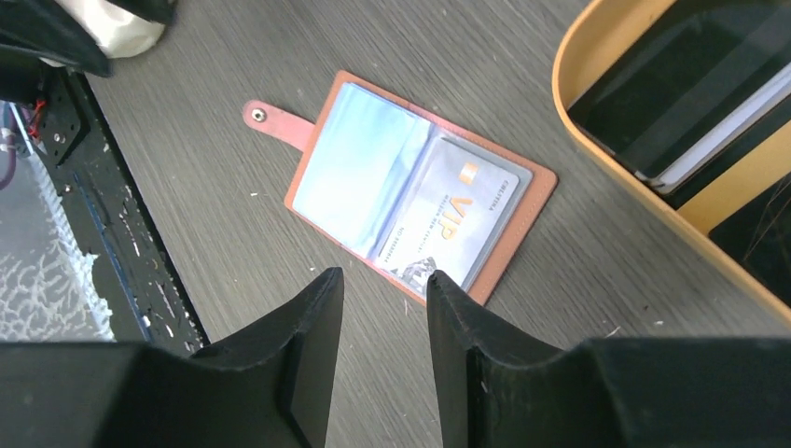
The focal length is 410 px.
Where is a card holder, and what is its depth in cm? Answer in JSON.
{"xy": [410, 190], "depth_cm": 24.3}
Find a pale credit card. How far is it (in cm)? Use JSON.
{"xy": [451, 209], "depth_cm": 23.1}
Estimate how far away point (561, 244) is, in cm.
21.6
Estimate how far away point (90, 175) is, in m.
0.42
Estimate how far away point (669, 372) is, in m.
0.03
